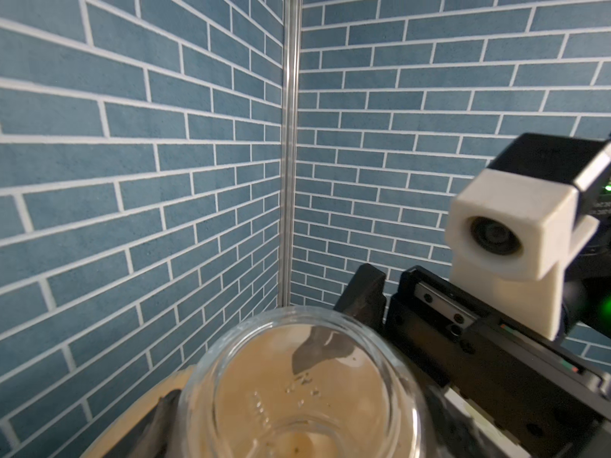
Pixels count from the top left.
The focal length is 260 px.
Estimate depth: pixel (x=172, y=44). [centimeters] It's roughly 37.4 cm from the lens.
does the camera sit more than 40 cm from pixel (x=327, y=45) yes
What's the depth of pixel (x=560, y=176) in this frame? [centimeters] About 10.0 cm.
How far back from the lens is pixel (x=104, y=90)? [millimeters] Depth: 300 mm.
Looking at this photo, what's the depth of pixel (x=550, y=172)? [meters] That's 0.102 m.
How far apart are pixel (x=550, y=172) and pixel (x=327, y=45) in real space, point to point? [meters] Looks like 0.707 m.
